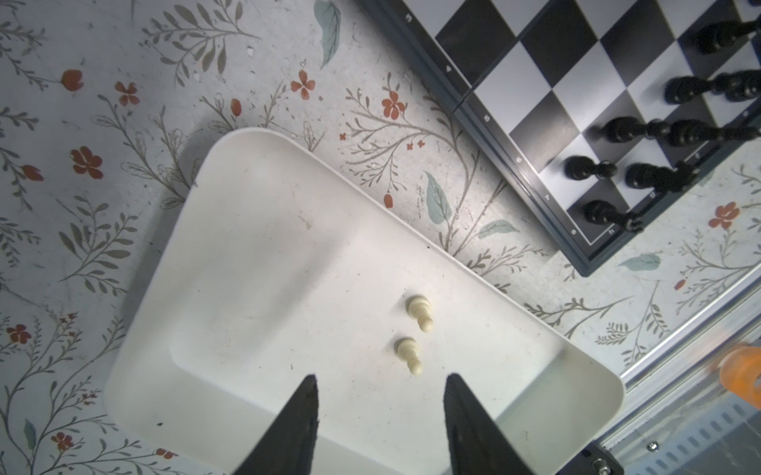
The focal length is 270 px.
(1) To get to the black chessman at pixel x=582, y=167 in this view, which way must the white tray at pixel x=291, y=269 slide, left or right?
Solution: right
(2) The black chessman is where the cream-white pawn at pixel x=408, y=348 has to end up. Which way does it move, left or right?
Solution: right
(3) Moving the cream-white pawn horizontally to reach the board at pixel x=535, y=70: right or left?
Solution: right
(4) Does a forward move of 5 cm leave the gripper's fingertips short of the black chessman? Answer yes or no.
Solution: yes
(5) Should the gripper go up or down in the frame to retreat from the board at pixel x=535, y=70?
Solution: down
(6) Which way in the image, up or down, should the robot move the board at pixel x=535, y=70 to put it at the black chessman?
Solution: down
